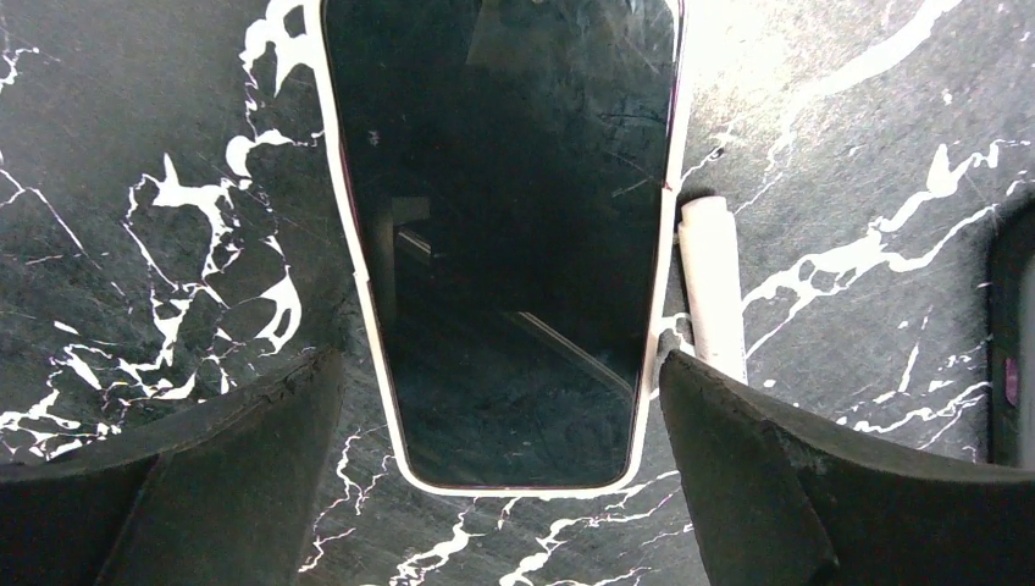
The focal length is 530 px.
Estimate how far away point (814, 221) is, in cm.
13.2
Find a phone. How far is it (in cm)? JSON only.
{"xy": [501, 103], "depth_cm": 11.1}
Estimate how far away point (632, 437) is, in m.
0.159
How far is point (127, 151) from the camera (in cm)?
12.5
